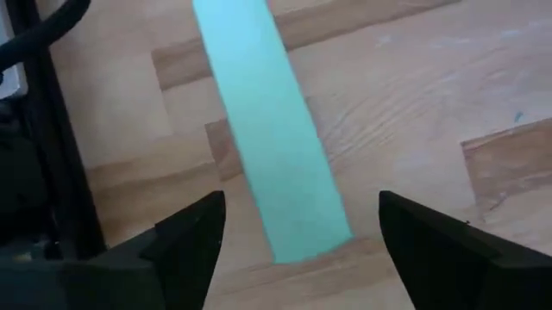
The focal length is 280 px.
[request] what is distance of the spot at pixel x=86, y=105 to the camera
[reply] The spot at pixel x=86, y=105 sits about 15.7 cm away.
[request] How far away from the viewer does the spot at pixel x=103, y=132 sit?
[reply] 15.6 cm from the camera.
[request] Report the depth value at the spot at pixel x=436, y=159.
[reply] It's 13.9 cm away.
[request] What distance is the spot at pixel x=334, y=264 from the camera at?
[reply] Roughly 14.3 cm.
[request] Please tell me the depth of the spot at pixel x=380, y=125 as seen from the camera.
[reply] Approximately 14.2 cm.
